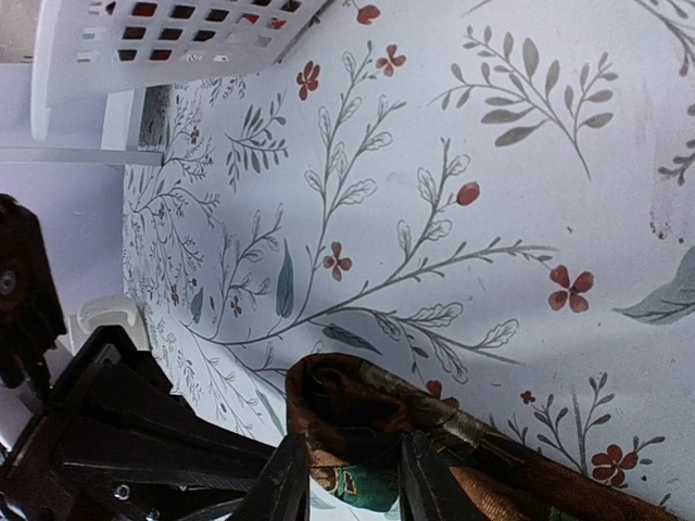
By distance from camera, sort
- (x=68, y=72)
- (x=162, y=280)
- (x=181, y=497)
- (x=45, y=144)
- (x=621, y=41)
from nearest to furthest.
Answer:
(x=621, y=41) < (x=68, y=72) < (x=181, y=497) < (x=162, y=280) < (x=45, y=144)

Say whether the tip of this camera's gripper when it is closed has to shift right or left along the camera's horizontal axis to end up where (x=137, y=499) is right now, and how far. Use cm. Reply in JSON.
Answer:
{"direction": "left", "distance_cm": 7.9}

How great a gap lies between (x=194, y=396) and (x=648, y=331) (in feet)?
0.955

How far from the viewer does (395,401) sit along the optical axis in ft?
0.379

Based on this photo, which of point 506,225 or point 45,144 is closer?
point 506,225

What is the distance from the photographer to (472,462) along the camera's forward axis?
0.096 m

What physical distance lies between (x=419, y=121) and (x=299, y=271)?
0.263 feet

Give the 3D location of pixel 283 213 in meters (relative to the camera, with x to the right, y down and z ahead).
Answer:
(-0.029, -0.020, 0.162)

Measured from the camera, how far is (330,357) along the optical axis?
0.132m

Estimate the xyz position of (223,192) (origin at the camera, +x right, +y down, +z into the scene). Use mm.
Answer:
(-73, -38, 205)

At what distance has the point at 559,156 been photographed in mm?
80

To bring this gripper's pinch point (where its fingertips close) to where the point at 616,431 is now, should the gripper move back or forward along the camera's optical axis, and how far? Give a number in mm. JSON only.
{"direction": "back", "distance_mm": 23}

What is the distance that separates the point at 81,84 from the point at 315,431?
144 mm

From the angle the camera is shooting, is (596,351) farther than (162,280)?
No

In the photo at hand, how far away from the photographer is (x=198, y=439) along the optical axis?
10.3 cm

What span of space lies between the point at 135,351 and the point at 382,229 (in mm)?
129

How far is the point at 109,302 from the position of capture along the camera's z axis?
1.037 feet

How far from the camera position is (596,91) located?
71mm

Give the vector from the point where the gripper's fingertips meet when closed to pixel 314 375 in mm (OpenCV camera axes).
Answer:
(-14, -10, 36)

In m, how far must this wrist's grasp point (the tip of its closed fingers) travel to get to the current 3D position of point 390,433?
0.018

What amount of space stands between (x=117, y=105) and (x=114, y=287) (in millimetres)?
291

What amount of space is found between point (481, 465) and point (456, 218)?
0.074 metres

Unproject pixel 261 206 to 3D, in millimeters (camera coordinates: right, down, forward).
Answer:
(-43, -25, 175)

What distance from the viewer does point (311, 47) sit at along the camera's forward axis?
5.69 inches

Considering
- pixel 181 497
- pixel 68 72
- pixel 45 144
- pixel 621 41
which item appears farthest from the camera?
pixel 45 144

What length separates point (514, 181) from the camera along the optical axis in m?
0.090
